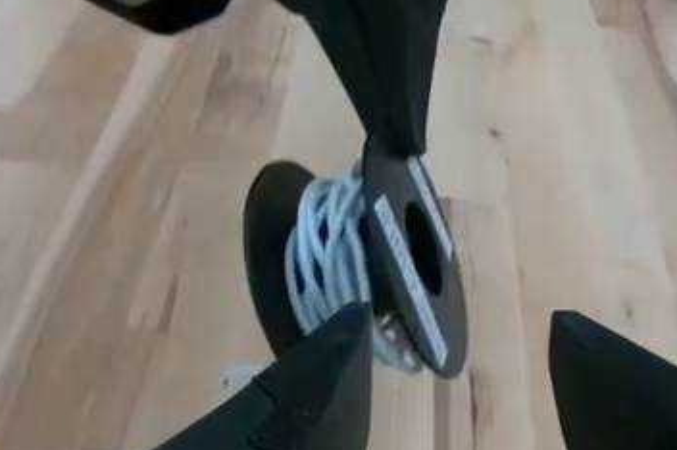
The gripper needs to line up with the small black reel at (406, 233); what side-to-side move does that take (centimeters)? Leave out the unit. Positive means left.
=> 1.1
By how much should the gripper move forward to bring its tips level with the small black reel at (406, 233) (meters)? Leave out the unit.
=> 0.050
